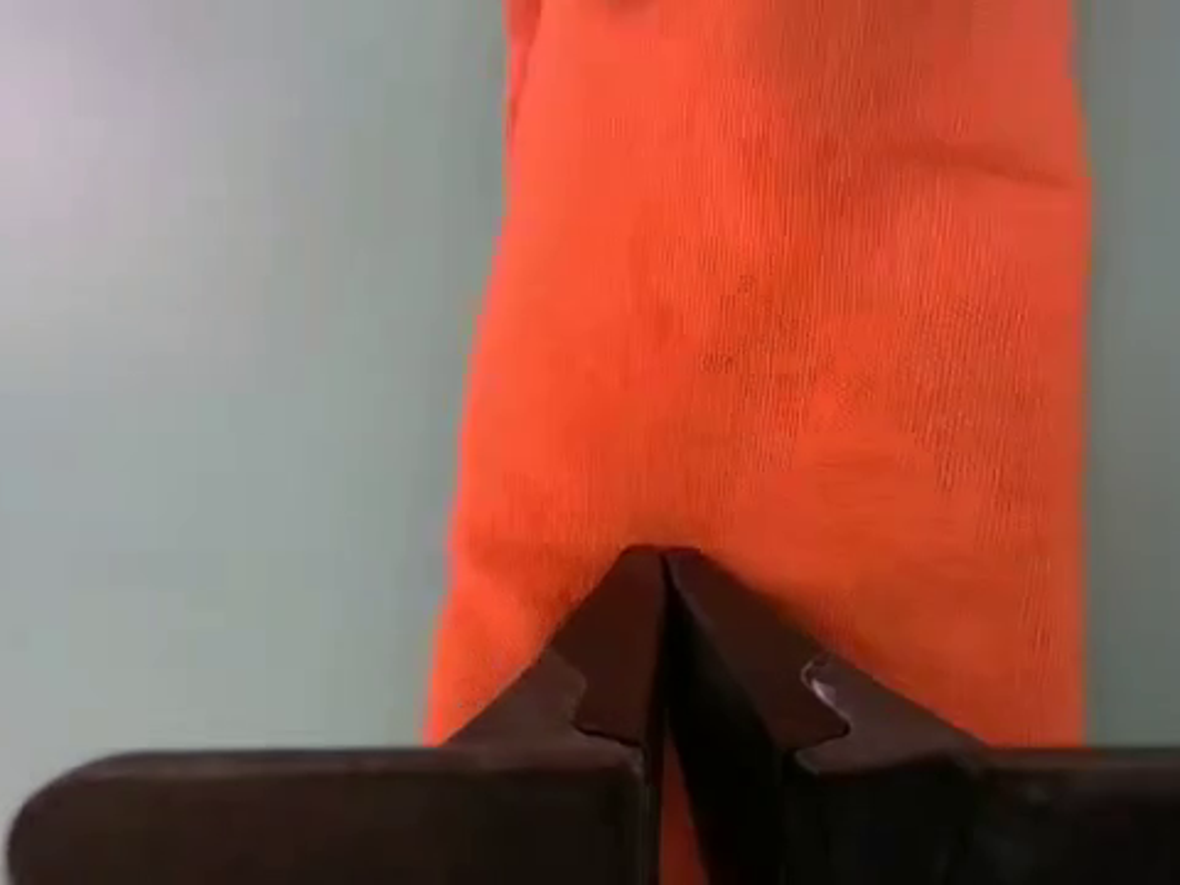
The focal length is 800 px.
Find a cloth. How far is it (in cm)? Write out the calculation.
Location: (773, 392)
Opposite edges: (473, 367), (1080, 372)
Span in the image = √((1080 − 473)² + (372 − 367)²) = 607 px
Actual span ≈ 8.6 cm
Distance = focal length × actual span ÷ span in the image = 800 × 8.6 ÷ 607 = 11.3 cm
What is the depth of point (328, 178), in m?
0.179
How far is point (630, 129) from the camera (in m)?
0.118
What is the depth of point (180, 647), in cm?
16.3
